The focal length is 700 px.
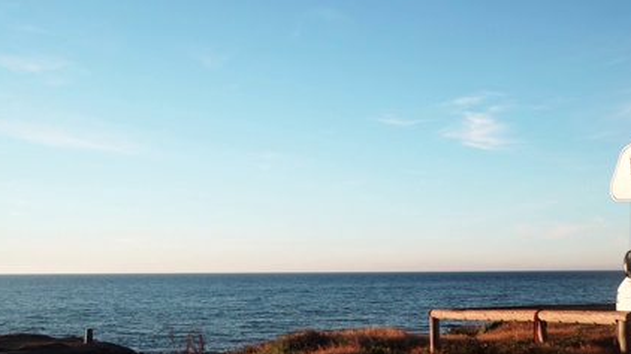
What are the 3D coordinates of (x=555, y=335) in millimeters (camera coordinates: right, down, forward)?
(6105, 4032, 17540)

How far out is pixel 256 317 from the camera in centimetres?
5940

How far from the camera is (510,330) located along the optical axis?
843 inches

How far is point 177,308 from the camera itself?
74.6m

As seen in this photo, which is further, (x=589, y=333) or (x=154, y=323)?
(x=154, y=323)

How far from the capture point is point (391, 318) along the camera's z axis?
5175 centimetres

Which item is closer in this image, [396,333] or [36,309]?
[396,333]

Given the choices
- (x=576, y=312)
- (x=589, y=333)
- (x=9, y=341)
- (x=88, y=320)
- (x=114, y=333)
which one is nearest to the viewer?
(x=576, y=312)

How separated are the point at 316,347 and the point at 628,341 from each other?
879cm

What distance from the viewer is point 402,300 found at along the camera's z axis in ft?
262

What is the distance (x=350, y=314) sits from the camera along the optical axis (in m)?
58.8

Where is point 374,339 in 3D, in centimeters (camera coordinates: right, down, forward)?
(152, 416, 1798)

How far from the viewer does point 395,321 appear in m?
48.4

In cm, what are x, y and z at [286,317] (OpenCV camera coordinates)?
(-233, 1154, 5830)

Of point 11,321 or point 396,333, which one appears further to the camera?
point 11,321

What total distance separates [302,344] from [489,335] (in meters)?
5.86

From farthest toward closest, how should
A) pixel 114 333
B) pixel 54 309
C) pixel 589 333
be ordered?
1. pixel 54 309
2. pixel 114 333
3. pixel 589 333

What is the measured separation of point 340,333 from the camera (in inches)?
806

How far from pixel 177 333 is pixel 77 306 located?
3793 centimetres

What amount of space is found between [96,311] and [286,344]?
194ft

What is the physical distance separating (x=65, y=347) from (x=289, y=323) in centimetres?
2322

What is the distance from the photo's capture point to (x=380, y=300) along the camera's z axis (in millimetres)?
79791

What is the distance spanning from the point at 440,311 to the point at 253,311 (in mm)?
55689
